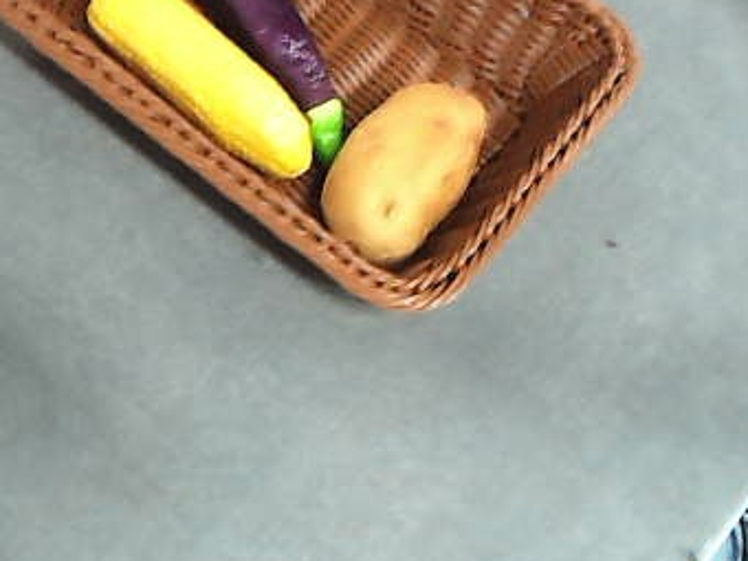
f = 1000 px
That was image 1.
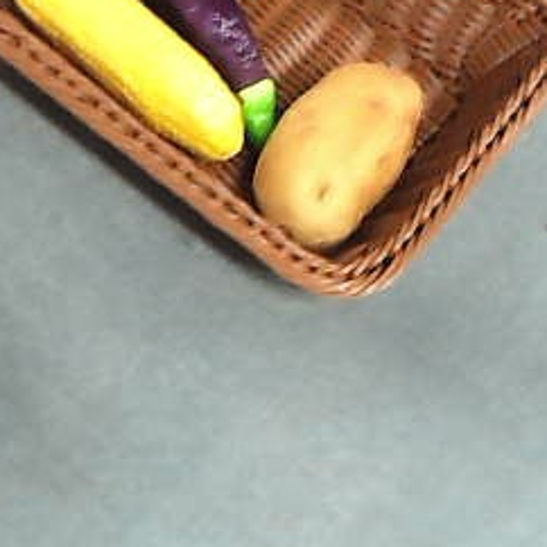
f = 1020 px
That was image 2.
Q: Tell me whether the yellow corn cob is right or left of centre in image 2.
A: left
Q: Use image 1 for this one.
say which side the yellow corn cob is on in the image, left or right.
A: left
